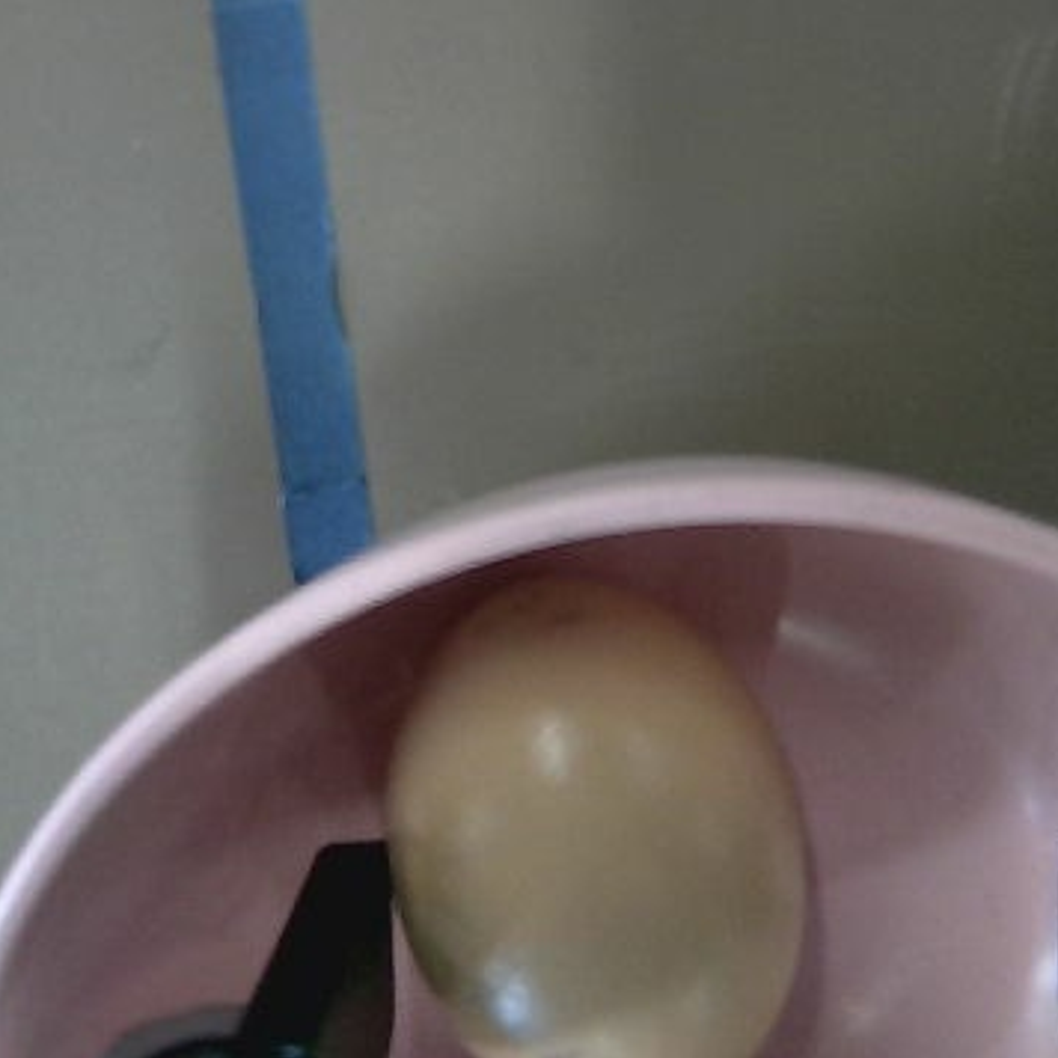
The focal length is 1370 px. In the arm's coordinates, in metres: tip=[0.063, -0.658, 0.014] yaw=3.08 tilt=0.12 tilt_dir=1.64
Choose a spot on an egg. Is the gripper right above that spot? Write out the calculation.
Egg: at (592, 812)
Where the gripper would land: (717, 893)
Error right in the picture: about -0.015 m
Error up in the picture: about 0.026 m
Picture right, in the arm's axes = (cos(yaw), sin(yaw)) = (cos(3.08), sin(3.08)) = (-0.998, 0.062)
Picture up, in the arm's axes = (-sin(yaw), cos(yaw)) = (-0.062, -0.998)
Move = error right * picture right + error up * picture up = -0.015 * (-0.998, 0.062) + 0.026 * (-0.062, -0.998) = (0.013, -0.027) m
New position = tip + move = (0.063, -0.658) + (0.013, -0.027) = (0.076, -0.685) m
Length of the move = sqrt(0.013^2 + (-0.027)^2) = 0.030 m
Lined up (within 0.02 m)? 0.030 >= 0.02, so no
